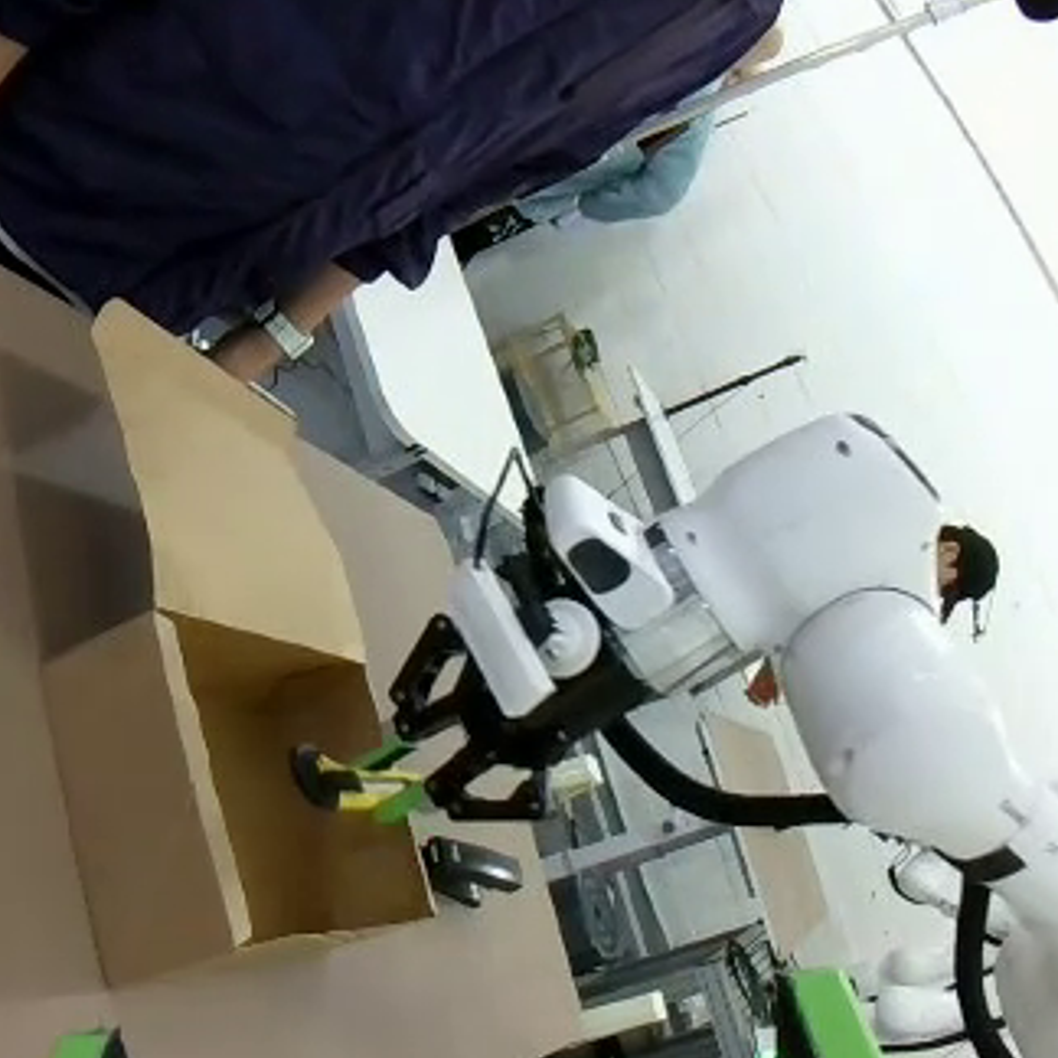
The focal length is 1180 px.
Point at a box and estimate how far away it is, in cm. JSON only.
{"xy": [184, 710], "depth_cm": 59.9}
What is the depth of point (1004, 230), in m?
3.786
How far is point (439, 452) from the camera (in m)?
1.412
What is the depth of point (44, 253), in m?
0.791
